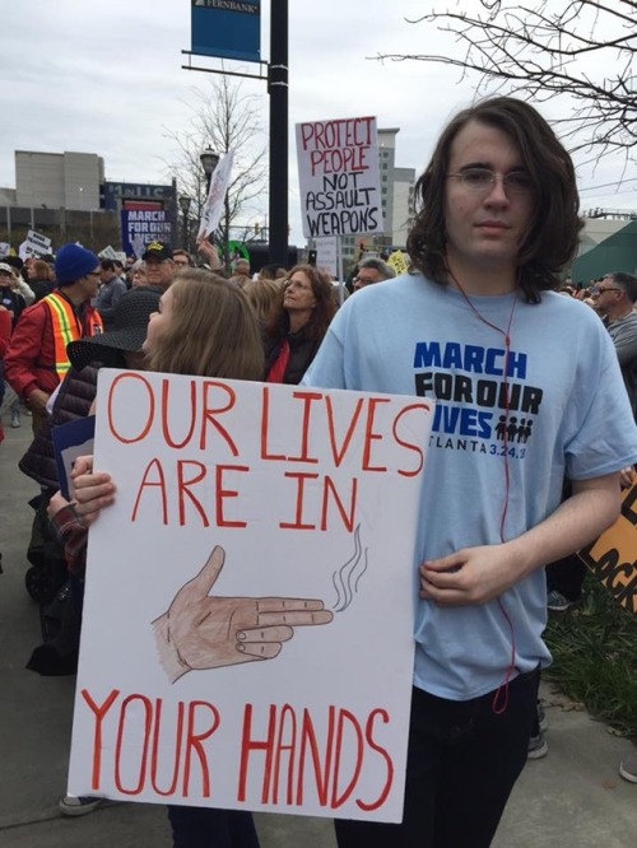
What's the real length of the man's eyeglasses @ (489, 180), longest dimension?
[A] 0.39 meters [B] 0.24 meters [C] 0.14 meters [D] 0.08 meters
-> C
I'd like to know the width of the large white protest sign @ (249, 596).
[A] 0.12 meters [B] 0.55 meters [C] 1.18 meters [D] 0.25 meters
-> B
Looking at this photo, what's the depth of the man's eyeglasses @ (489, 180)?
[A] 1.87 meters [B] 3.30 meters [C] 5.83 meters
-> A
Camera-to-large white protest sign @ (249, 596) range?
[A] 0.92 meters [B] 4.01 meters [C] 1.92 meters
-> C
